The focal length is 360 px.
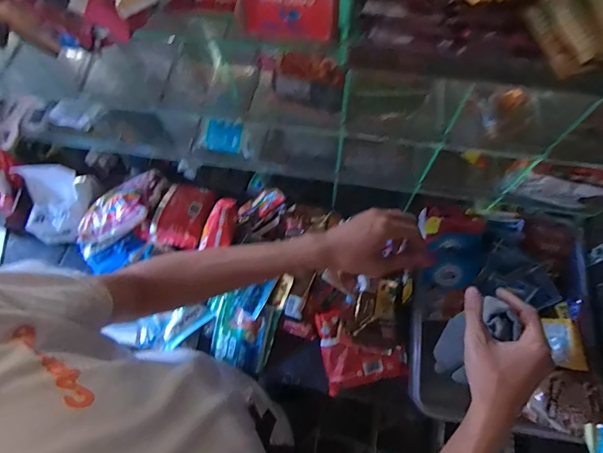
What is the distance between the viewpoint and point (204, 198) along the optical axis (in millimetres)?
681

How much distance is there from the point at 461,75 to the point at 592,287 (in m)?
0.432

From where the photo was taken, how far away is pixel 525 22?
1.000ft

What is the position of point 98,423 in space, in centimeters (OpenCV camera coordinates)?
(-13.7, 13.3, 24.3)

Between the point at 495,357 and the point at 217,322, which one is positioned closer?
the point at 495,357

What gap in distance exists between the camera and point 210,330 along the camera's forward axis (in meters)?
0.606

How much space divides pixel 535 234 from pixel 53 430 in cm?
65.8

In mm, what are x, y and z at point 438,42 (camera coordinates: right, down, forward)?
(121, -163, 320)

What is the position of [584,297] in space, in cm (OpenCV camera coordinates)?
(43.1, 10.8, 55.0)

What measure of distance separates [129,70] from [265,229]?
0.380 meters

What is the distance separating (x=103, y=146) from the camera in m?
0.626

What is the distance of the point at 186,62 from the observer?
0.620m

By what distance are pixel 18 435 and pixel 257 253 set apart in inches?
11.67

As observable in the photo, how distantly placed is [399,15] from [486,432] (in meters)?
0.414

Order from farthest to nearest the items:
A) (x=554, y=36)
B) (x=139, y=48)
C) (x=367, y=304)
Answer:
(x=139, y=48)
(x=367, y=304)
(x=554, y=36)

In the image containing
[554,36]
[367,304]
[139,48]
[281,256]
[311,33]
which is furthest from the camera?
[139,48]

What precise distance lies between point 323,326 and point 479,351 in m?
0.243

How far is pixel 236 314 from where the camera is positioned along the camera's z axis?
1.934 feet

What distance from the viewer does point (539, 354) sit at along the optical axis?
0.377 metres

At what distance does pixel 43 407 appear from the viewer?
22.7 cm

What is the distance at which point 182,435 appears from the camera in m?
0.301

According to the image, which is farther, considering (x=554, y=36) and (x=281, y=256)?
(x=281, y=256)
